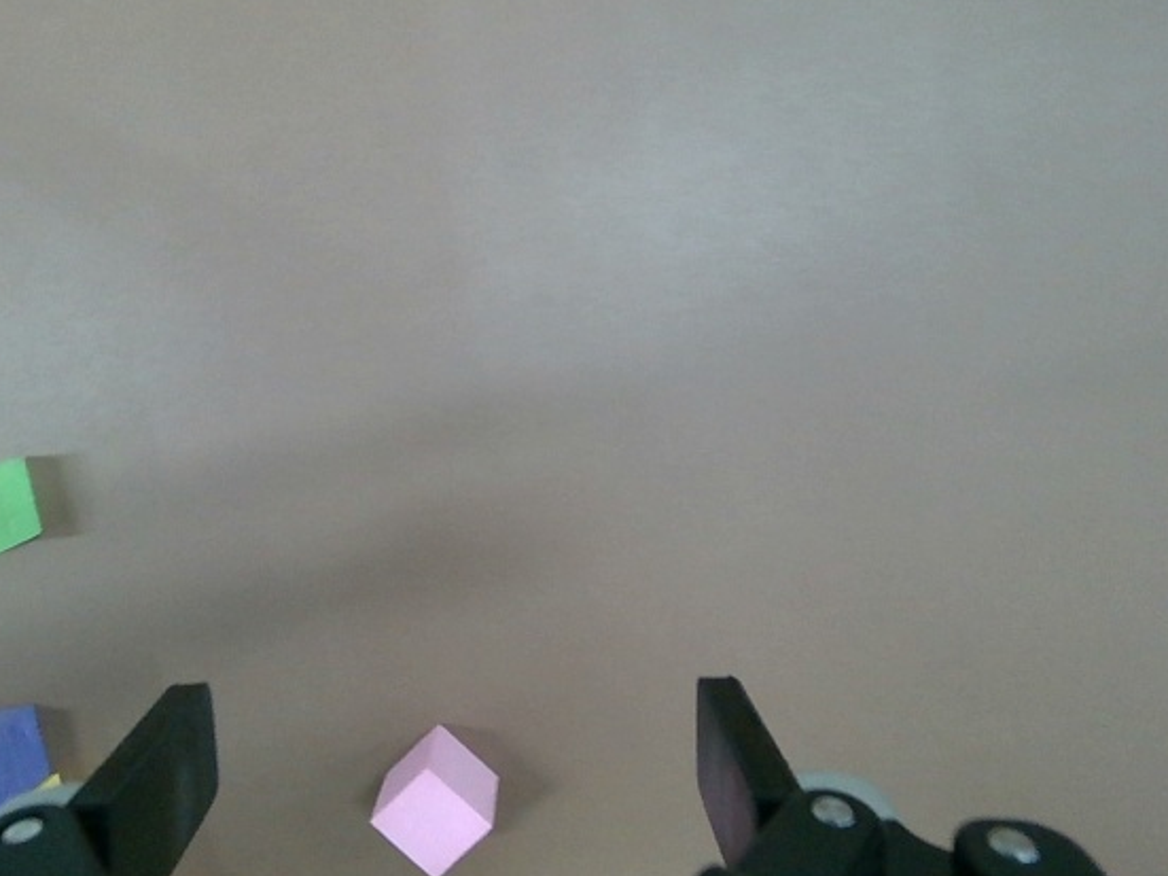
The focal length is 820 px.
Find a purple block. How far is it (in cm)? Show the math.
Position in the image: (435, 802)
Edges: (397, 847), (477, 760)
Size in the image = √((477 − 397)² + (847 − 760)²) = 118 px
True size ≈ 8.0 cm
Distance = focal length × true size / size in the image = 820 × 8.0 / 118 = 55.6 cm
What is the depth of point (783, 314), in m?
0.566
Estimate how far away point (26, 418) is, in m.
0.611
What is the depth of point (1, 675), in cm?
63.7
